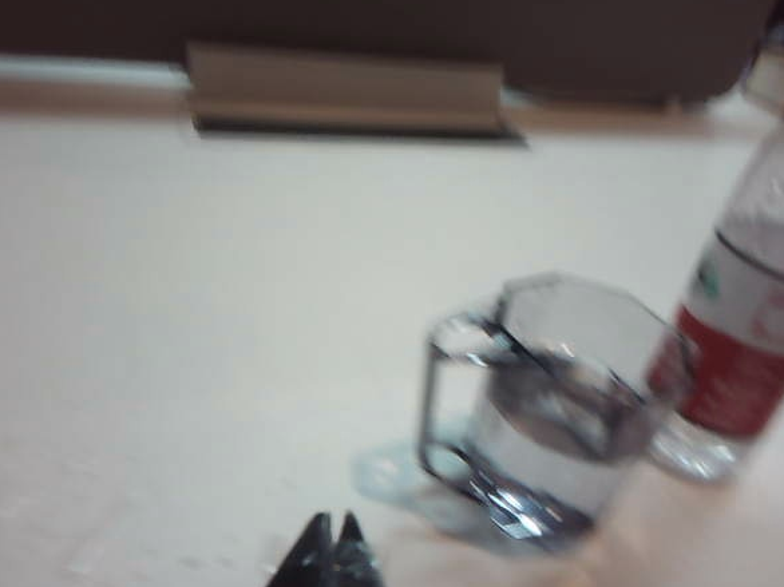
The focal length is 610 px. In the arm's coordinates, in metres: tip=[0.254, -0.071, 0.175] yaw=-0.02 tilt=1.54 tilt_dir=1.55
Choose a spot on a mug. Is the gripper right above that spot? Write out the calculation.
Mug: pixel (542, 407)
Going straight down, the gripper lands: below the picture
Offset right in the picture ~ 0.074 m
Offset up in the picture ~ 0.116 m
Picture right, in the arm's axes = (cos(yaw), sin(yaw)) = (cos(-0.02), sin(-0.02)) = (1.000, -0.020)
Picture up, in the arm's axes = (-sin(yaw), cos(yaw)) = (0.020, 1.000)
Move = offset right * picture right + offset up * picture up = 0.074 * (1.000, -0.020) + 0.116 * (0.020, 1.000) = (0.076, 0.115) m
Goal = tip + move = (0.254, -0.071) + (0.076, 0.115) = (0.330, 0.044) m
Length of the move = sqrt(0.076**2 + 0.115**2) = 0.138 m
Lined up (within 0.02 m)? 0.138 >= 0.02, so no
